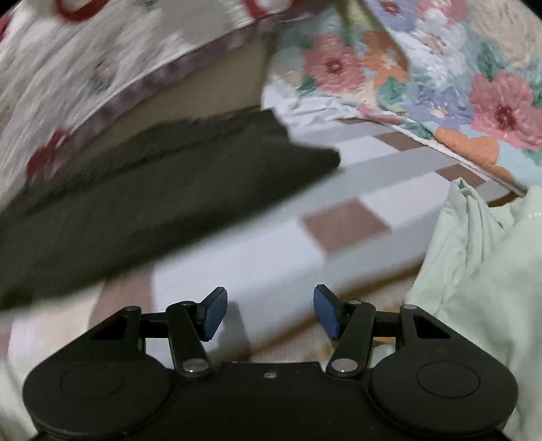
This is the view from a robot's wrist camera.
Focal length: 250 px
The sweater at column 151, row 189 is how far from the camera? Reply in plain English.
The camera sees the sweater at column 151, row 189 at a depth of 28.6 cm.

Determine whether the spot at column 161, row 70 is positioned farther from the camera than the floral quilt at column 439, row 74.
Yes

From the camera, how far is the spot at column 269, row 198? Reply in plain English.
The spot at column 269, row 198 lies at roughly 25.0 cm from the camera.

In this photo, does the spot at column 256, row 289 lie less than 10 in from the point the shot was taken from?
Yes

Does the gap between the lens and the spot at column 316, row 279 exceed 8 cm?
Yes

